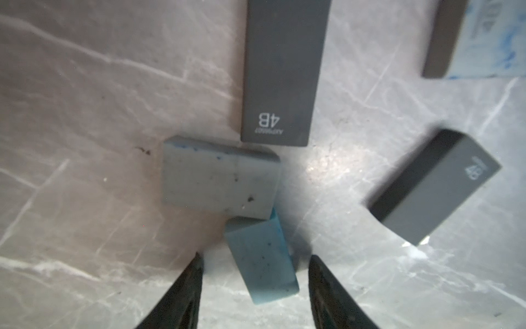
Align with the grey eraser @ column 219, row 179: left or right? Left, I think.
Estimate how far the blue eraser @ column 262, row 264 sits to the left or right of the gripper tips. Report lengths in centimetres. It's 0.2 cm right.
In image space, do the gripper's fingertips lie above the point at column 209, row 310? Yes.
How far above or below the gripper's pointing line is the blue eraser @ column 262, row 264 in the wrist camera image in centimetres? Moving 0.9 cm up aligns it.
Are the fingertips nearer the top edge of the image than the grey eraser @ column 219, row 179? No.
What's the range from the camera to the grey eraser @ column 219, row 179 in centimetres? About 7.0 cm.
